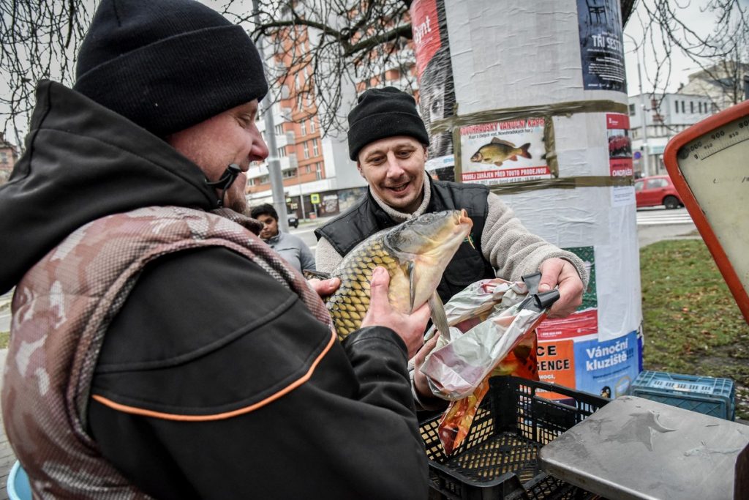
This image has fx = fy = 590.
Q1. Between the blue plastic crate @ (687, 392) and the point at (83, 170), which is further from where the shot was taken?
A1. the blue plastic crate @ (687, 392)

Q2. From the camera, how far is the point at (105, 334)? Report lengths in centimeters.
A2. 86 cm

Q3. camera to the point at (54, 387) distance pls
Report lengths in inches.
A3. 33 in

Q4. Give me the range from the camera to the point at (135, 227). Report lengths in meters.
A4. 0.89 m

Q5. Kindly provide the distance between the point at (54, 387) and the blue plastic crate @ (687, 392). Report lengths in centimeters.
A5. 238 cm

